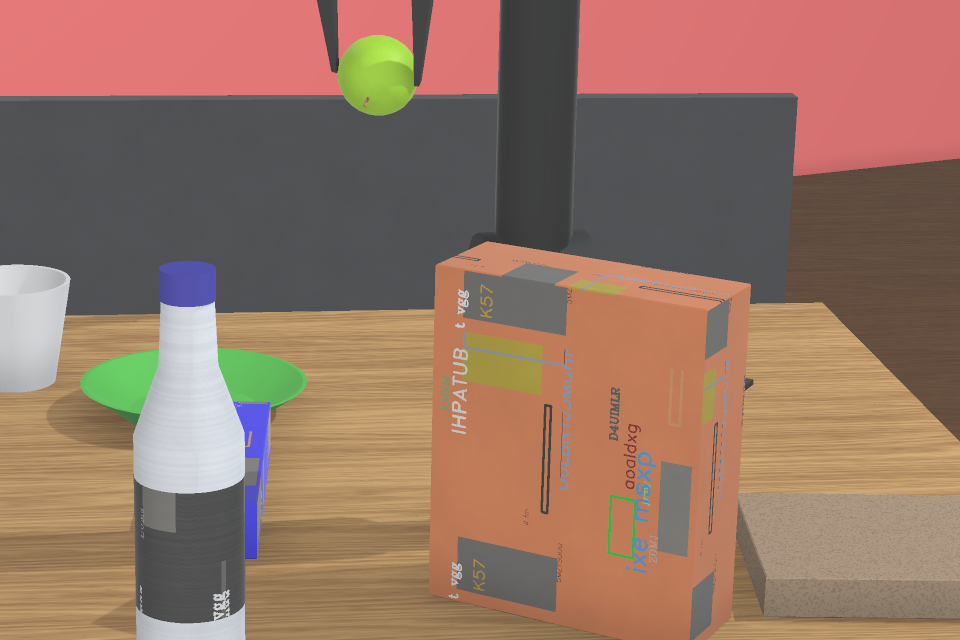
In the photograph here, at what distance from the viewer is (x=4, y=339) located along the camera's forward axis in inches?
70.48

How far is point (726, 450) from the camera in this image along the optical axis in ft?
4.567

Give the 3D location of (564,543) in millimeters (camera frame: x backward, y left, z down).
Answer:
(-1412, -49, 129)

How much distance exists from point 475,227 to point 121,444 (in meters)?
0.571

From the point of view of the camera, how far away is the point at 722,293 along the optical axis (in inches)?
53.68

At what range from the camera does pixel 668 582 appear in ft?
4.544

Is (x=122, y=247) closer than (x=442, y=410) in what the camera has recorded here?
No

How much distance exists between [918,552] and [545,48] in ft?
1.248

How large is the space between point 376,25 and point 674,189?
2927 mm

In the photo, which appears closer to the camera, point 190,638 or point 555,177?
point 190,638

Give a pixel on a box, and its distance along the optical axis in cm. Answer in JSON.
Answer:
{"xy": [587, 441], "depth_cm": 138.8}

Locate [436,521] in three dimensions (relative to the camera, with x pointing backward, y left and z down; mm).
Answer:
(-1451, 26, 120)

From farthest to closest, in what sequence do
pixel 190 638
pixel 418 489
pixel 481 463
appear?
1. pixel 418 489
2. pixel 481 463
3. pixel 190 638

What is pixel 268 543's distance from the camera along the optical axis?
5.048ft

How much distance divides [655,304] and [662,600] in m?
0.174

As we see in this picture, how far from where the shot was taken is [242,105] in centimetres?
213.1

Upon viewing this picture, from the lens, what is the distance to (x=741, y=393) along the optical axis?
139.9 centimetres

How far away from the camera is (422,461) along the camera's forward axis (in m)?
1.690
